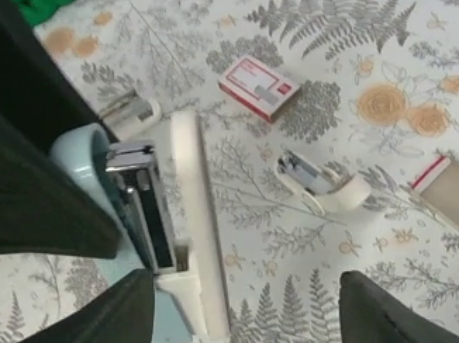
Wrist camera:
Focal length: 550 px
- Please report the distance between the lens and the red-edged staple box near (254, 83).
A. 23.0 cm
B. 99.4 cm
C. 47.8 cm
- C
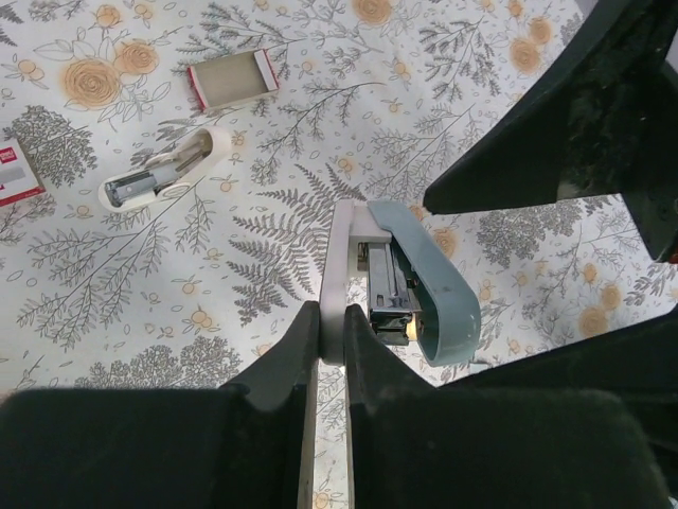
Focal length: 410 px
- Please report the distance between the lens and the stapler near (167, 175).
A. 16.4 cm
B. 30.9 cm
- B
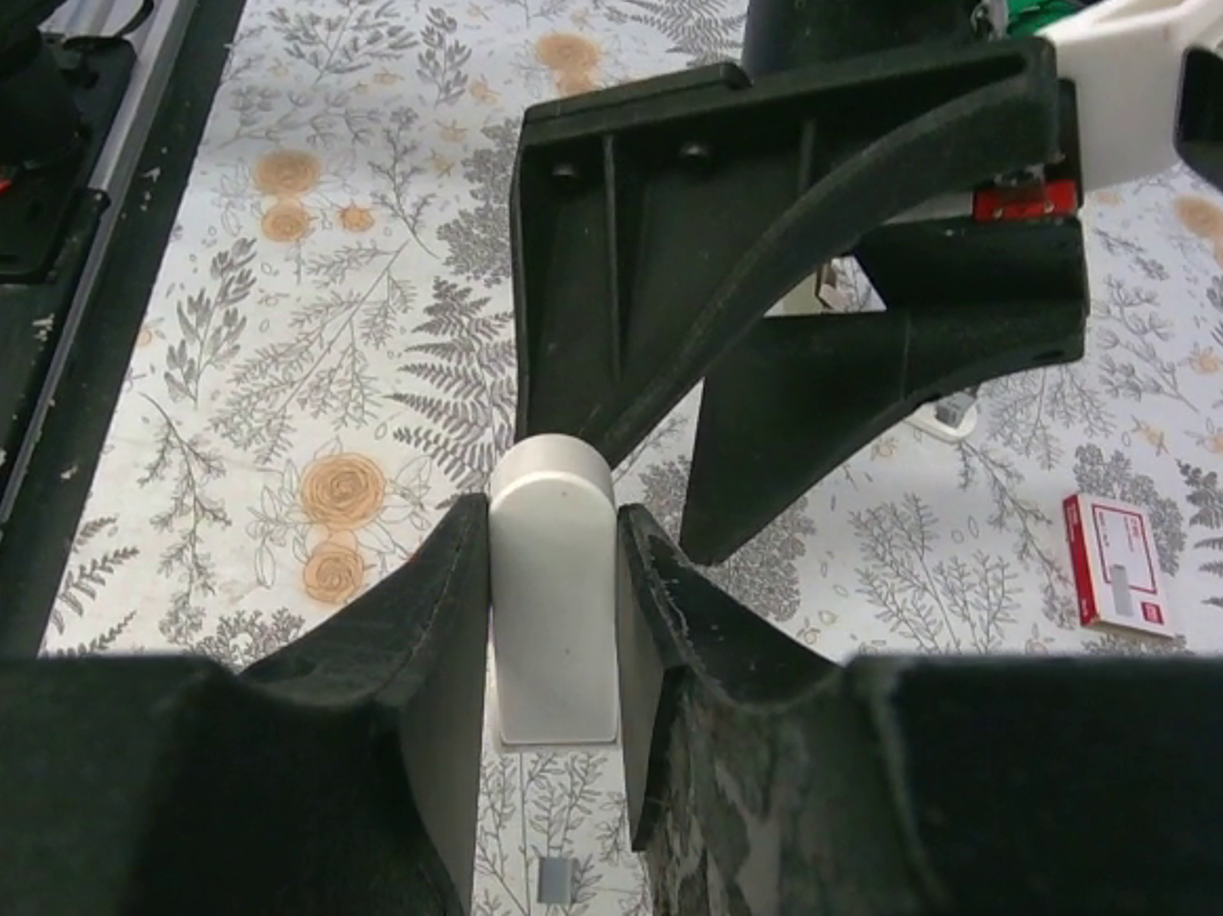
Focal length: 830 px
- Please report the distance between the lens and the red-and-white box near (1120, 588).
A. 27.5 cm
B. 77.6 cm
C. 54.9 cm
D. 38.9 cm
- D
